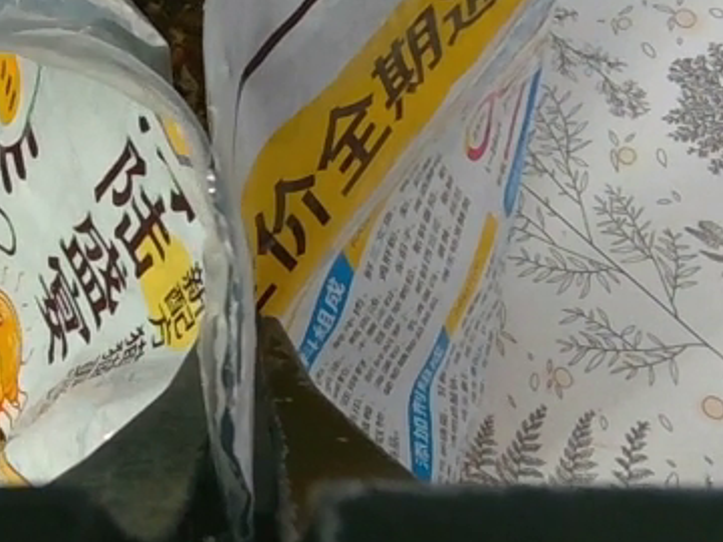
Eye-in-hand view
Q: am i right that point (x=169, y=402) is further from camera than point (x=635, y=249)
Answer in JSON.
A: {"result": false}
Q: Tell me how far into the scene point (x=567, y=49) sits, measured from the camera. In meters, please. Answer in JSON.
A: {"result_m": 0.399}
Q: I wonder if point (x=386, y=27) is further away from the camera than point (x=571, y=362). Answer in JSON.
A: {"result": false}
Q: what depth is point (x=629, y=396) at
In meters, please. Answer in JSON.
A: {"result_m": 0.356}
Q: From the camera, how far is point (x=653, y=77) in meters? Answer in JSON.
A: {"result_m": 0.393}
